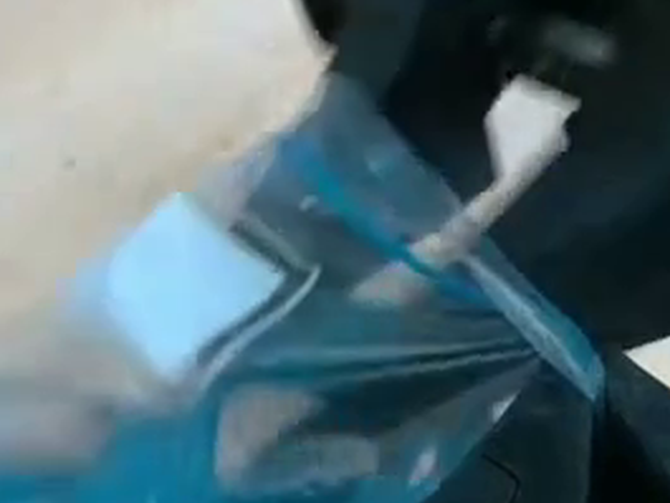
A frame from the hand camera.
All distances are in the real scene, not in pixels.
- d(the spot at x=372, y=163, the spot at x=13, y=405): 9.5 cm
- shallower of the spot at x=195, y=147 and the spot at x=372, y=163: the spot at x=372, y=163
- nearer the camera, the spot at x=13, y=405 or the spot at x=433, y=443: the spot at x=433, y=443
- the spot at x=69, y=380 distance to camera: 18.5 cm
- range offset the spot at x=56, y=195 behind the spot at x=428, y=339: 9.6 cm
